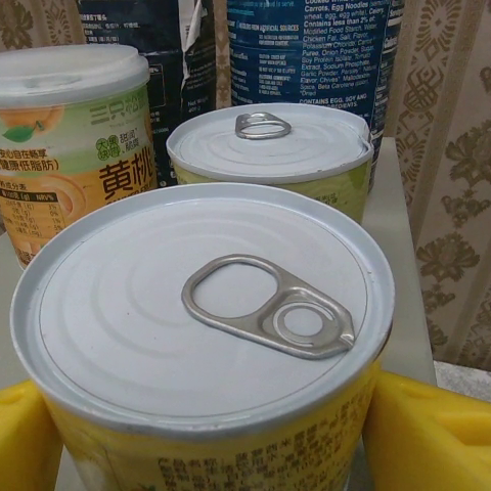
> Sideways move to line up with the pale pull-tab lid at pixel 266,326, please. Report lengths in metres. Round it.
I'd say 0.01 meters right.
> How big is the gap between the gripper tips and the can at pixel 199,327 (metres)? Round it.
0.03 meters, roughly.
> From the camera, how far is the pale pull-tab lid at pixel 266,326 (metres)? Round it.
Roughly 0.07 meters from the viewpoint.
